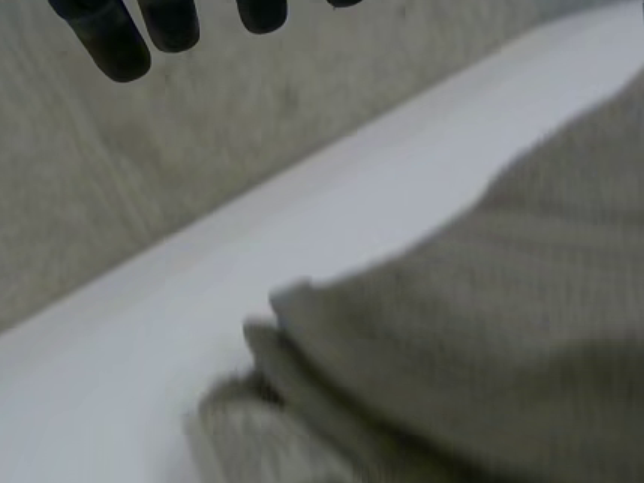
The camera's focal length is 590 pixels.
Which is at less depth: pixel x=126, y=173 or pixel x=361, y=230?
That would be pixel x=361, y=230.

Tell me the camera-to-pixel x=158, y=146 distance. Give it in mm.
Approximately 610 mm.

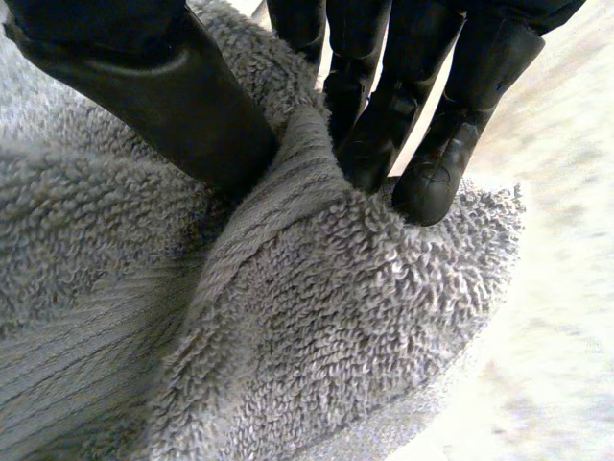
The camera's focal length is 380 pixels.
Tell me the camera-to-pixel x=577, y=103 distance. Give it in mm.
Approximately 558 mm.

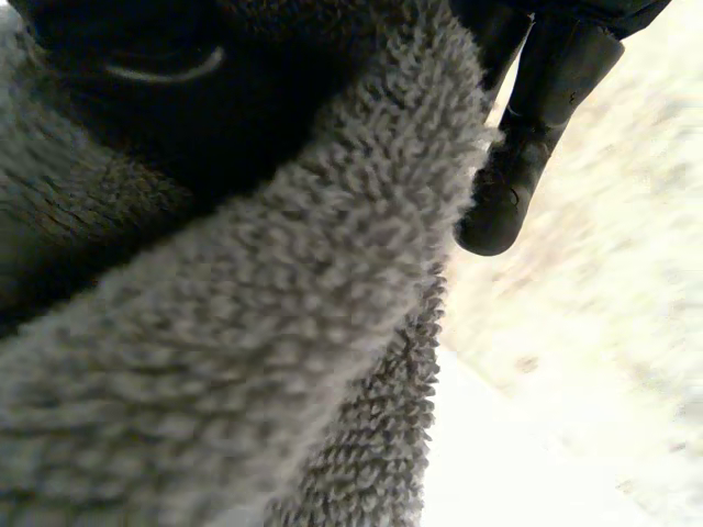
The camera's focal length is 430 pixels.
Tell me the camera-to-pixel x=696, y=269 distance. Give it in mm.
Approximately 551 mm.

